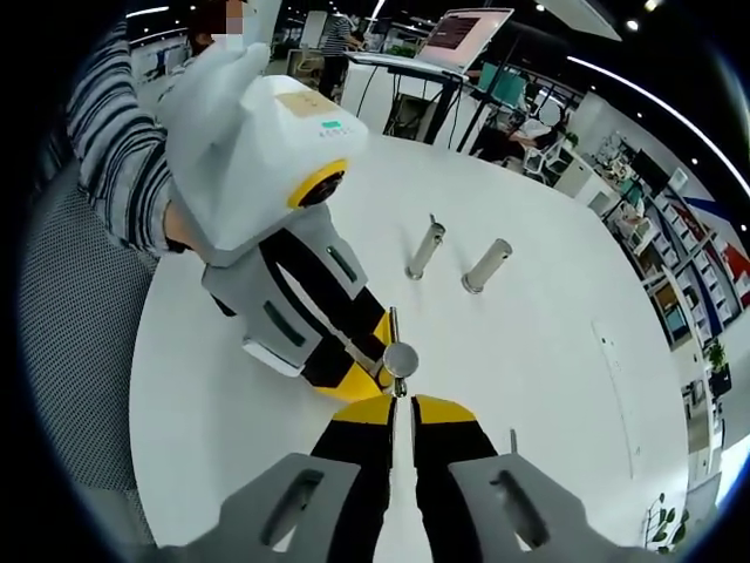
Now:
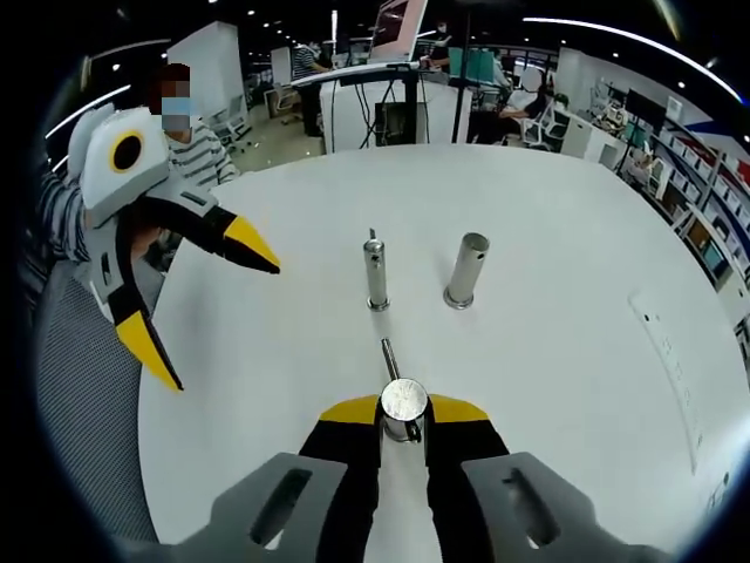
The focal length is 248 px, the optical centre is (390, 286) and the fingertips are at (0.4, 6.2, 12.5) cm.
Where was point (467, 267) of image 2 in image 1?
[491, 263]
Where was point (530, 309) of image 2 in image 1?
[521, 309]
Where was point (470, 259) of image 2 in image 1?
[496, 257]
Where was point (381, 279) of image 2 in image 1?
[429, 253]
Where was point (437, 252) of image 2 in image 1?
[457, 243]
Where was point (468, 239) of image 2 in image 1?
[499, 242]
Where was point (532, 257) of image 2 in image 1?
[527, 271]
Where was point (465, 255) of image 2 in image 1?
[493, 253]
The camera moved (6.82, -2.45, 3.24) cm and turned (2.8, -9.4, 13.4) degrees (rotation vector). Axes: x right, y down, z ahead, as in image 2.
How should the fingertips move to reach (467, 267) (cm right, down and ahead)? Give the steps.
In image 1: (491, 263)
Lens distortion: too large to triangulate
Depth by eye ≈ 17.0 cm
Right of the camera ≈ 5.5 cm
Down from the camera ≈ -1.4 cm
Offset = (right, down, depth) - fingertips = (5.5, -1.4, 17.0) - (0.4, 6.2, 12.5) = (5.1, -7.6, 4.5) cm
Would the fingertips close on that exact spot? no
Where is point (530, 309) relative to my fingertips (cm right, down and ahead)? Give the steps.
In image 1: (521, 309)
Lens distortion: noticeable, but triangulation still works here
Without the rotation = (521, 309) rotated by (-2.8, 9.4, -13.4) degrees = (582, 285)
Shift in x = 582 - 530 = 52 px
Pixels from centre = 582 - 390 = 192 px
Depth = (focal length × move right - pixels from centre × move ahead) / shift = (248 × 6.82 - 192 × 3.24) / 52 = (1691.36 - 622.08) / 52 = 1069.28 / 52 = 20.6 cm
Right of the camera ≈ 13.2 cm
Down from the camera ≈ 2.1 cm
Offset = (right, down, depth) - fingertips = (13.2, 2.1, 20.6) - (0.4, 6.2, 12.5) = (12.8, -4.1, 8.1) cm
Would the fingertips close on that exact spot? no
